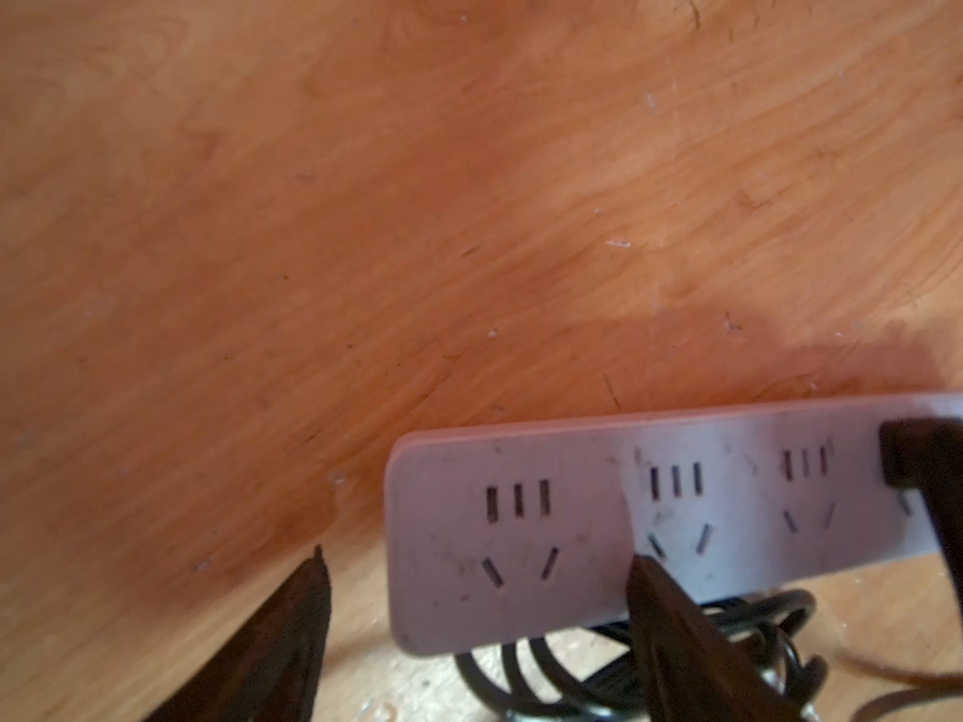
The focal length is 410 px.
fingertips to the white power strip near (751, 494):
0.071 m
